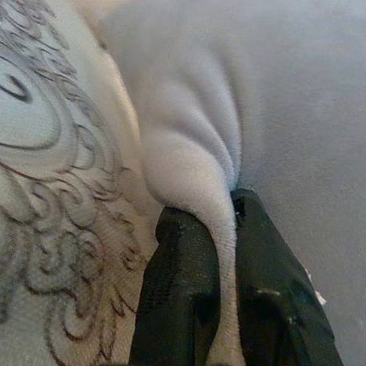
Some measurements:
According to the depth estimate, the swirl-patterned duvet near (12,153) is 8.7 centimeters from the camera.
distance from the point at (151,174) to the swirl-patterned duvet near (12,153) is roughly 4.0 centimeters
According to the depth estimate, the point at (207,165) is 8.6 centimeters from the camera.
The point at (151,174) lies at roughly 9.8 centimeters from the camera.
